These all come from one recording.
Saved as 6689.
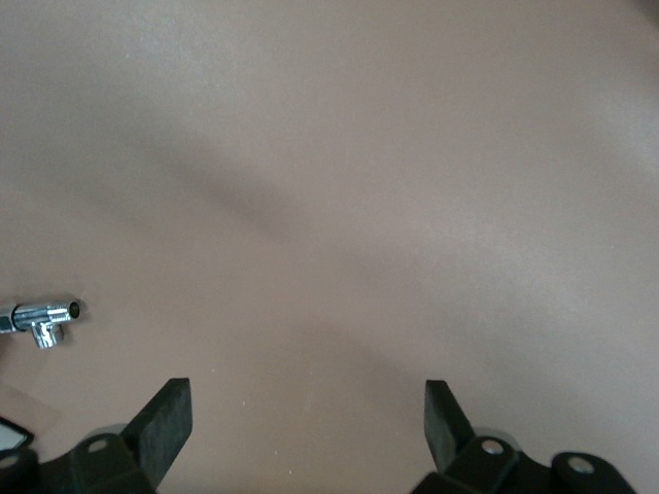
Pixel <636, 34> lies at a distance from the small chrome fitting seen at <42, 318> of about 521 millimetres.
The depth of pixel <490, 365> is 360 millimetres.
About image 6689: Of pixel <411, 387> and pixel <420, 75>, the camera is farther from pixel <411, 387>.
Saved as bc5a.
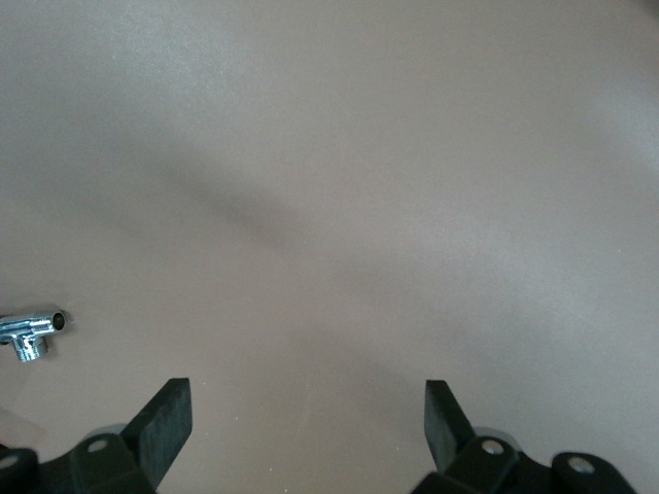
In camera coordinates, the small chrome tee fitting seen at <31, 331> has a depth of 311 millimetres.
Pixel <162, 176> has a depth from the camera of 308 millimetres.
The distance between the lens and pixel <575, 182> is 314 millimetres.
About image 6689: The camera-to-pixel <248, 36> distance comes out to 300 millimetres.
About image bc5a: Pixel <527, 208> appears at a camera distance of 317 millimetres.
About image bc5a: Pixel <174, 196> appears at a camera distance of 311 millimetres.
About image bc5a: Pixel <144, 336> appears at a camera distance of 332 millimetres.
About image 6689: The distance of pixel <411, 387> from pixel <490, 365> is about 74 millimetres.
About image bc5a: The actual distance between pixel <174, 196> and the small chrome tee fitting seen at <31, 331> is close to 155 millimetres.
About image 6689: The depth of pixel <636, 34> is 304 millimetres.
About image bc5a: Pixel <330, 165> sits 308 millimetres from the camera.
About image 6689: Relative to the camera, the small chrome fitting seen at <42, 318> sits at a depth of 325 millimetres.
